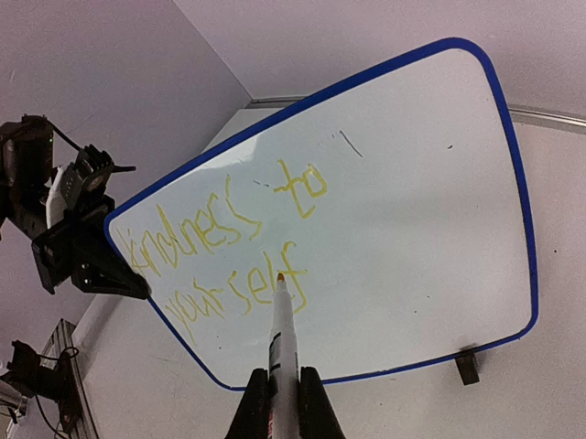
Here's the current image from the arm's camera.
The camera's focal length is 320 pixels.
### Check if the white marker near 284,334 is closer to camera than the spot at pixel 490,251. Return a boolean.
true

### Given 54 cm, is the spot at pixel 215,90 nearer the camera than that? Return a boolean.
false

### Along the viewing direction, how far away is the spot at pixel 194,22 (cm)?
62.9 cm

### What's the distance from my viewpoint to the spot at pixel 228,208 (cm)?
20.3 cm

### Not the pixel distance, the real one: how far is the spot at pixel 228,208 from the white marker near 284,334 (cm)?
11.2 cm

